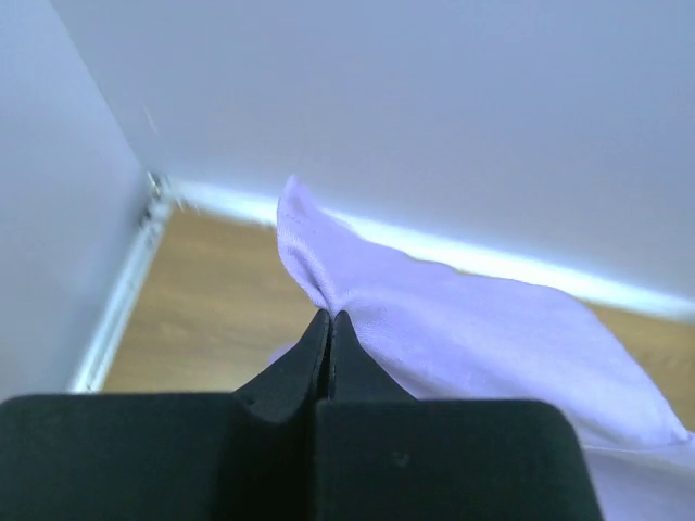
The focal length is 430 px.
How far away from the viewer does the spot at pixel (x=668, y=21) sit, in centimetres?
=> ~26.5 centimetres
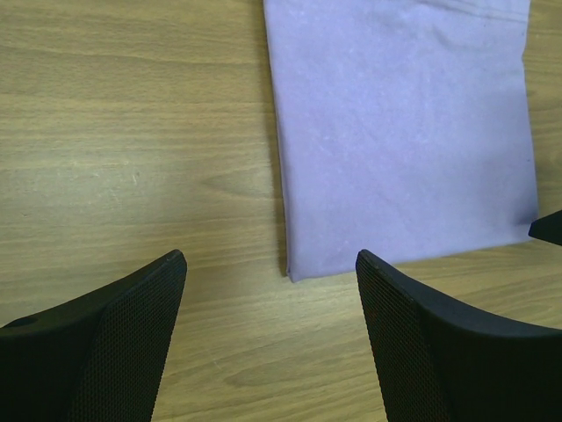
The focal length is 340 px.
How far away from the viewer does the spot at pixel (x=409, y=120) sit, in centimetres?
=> ~28.0 centimetres
